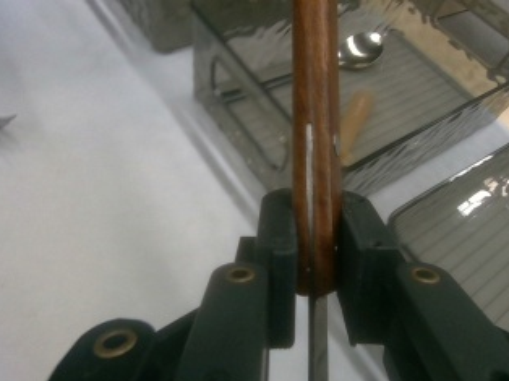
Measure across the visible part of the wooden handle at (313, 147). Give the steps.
Physical span: about 1.0 cm
Edge pixels: (293, 148), (334, 147)
Span in the image = sqrt((334 - 293)^2 + (148 - 147)^2) = 41 px
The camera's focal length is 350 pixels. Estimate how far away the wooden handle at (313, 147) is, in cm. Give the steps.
Distance = focal length * physical span / span in the image = 350 * 1.0 / 41 = 8.5 cm
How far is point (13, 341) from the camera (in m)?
0.173
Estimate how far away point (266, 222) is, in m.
0.087
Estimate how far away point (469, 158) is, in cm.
31.1
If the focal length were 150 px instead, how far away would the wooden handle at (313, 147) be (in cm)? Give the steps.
Distance = focal length * physical span / span in the image = 150 * 1.0 / 41 = 3.7 cm
